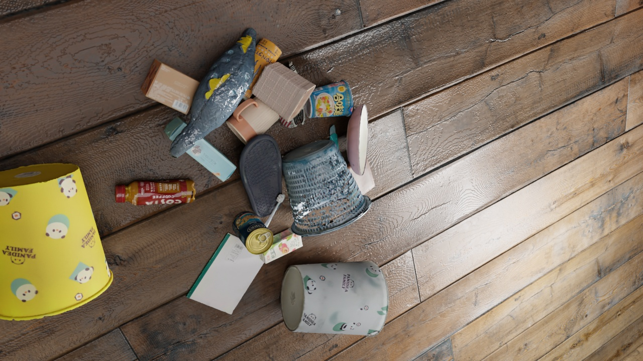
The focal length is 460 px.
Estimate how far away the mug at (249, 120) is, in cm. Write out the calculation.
Edge pixels: (234, 134), (266, 105)
Actual size: about 10.4 cm
Size in pixels = sqrt((266 - 234)^2 + (134 - 105)^2) = 43 px
Distance = focal length * actual size / size in pixels = 460 * 10.4 / 43 = 111.3 cm
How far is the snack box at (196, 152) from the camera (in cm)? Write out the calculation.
Edge pixels: (168, 123), (230, 176)
Actual size: about 19.3 cm
Size in pixels = sqrt((230 - 168)^2 + (176 - 123)^2) = 82 px
Distance = focal length * actual size / size in pixels = 460 * 19.3 / 82 = 108.3 cm
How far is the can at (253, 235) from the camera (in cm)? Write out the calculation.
Edge pixels: (236, 215), (267, 250)
Actual size: about 12.2 cm
Size in pixels = sqrt((267 - 236)^2 + (250 - 215)^2) = 47 px
Distance = focal length * actual size / size in pixels = 460 * 12.2 / 47 = 119.4 cm
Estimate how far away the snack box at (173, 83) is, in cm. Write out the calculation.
Edge pixels: (146, 76), (193, 98)
Actual size: about 11.2 cm
Size in pixels = sqrt((193 - 146)^2 + (98 - 76)^2) = 52 px
Distance = focal length * actual size / size in pixels = 460 * 11.2 / 52 = 99.1 cm
